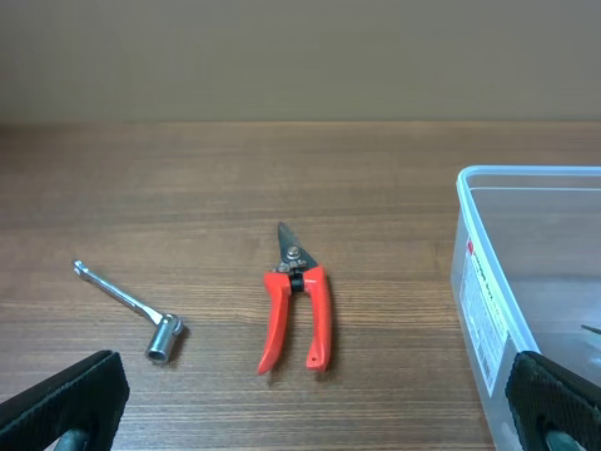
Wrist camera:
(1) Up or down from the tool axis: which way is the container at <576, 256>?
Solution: It's down in the gripper's frame.
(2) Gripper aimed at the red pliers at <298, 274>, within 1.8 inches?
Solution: No.
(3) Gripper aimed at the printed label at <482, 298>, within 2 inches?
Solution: No.
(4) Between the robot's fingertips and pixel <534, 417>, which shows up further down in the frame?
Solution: Pixel <534, 417> is further down in the frame.
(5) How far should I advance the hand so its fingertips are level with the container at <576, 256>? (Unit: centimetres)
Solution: The container at <576, 256> is 21 centimetres ahead.
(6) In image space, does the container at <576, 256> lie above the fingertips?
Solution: Yes.
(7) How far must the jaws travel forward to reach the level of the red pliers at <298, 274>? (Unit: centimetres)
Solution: Roughly 22 centimetres.
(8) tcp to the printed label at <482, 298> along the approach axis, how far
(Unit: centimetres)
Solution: Looks like 11 centimetres.
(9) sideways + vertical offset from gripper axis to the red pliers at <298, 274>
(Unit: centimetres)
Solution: Move 2 centimetres left and 11 centimetres down.
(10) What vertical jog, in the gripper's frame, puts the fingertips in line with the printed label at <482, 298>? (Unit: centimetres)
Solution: Move 6 centimetres down.
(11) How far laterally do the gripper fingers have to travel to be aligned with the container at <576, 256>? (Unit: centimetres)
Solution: It comes to 20 centimetres right.
